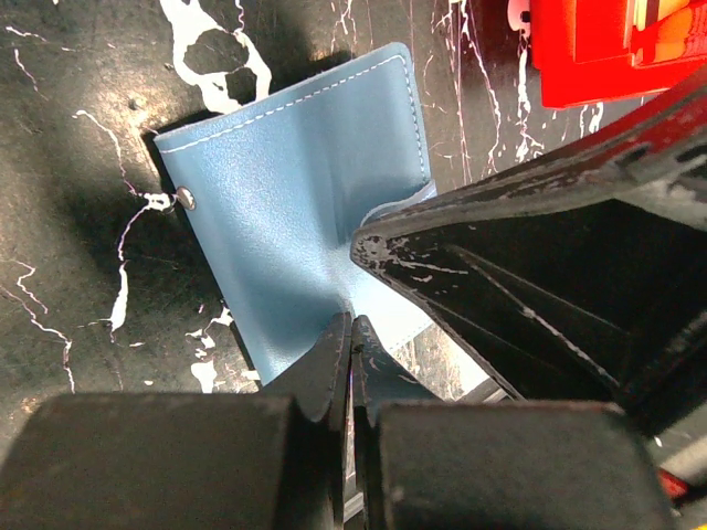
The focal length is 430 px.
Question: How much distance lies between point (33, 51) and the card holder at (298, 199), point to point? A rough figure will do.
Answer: 69 mm

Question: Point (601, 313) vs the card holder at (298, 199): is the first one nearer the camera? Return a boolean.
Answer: true

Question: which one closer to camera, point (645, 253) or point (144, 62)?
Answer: point (645, 253)

